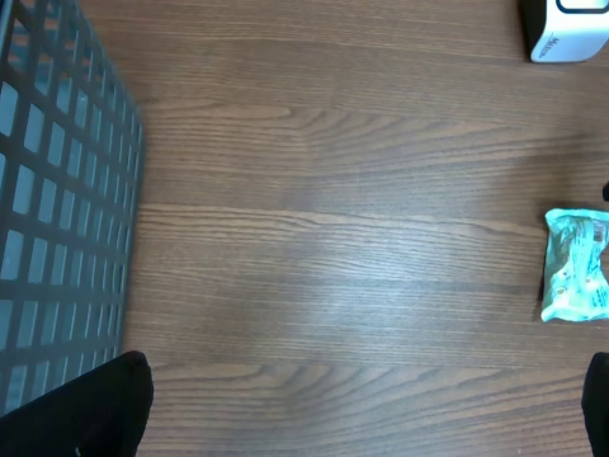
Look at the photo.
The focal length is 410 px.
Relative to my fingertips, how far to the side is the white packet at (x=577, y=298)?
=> Right by 231 mm
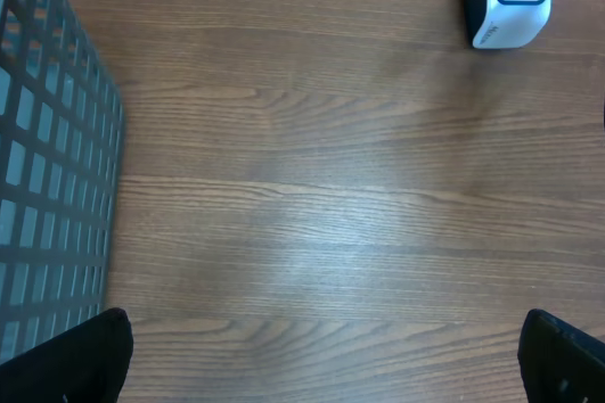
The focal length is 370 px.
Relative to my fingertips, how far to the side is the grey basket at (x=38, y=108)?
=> Left by 189 mm
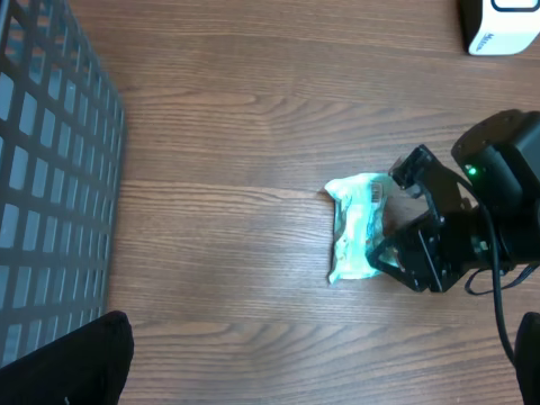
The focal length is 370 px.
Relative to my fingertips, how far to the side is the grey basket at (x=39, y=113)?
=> Left by 189 mm
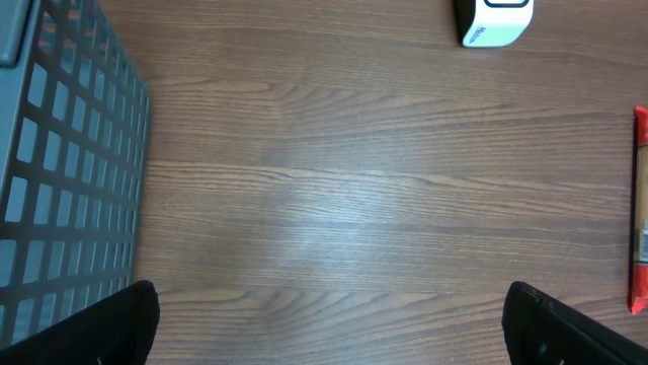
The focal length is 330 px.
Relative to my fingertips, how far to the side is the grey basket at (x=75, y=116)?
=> Left by 191 mm
